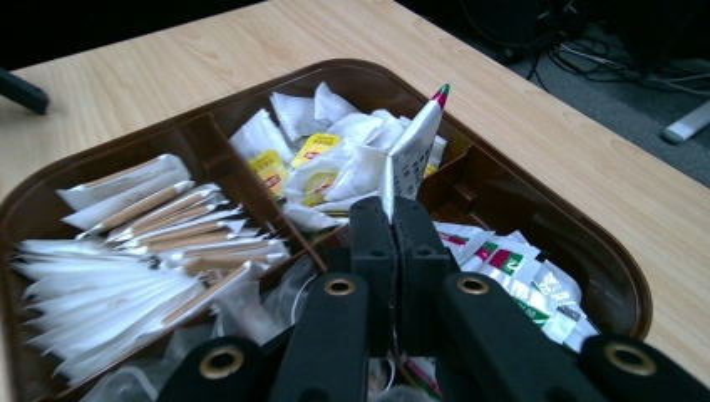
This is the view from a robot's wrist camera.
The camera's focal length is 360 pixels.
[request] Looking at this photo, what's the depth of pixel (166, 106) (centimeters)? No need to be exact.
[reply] ~34 cm
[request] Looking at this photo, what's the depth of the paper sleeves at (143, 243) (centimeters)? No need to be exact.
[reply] ~20 cm
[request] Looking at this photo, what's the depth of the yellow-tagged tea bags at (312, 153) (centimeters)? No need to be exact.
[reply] ~24 cm
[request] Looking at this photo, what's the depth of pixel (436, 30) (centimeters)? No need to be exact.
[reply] ~43 cm
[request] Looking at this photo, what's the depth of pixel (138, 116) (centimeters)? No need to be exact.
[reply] ~33 cm
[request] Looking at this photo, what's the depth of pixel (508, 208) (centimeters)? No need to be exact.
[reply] ~23 cm
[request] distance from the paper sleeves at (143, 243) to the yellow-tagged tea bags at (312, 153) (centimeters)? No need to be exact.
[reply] ~11 cm
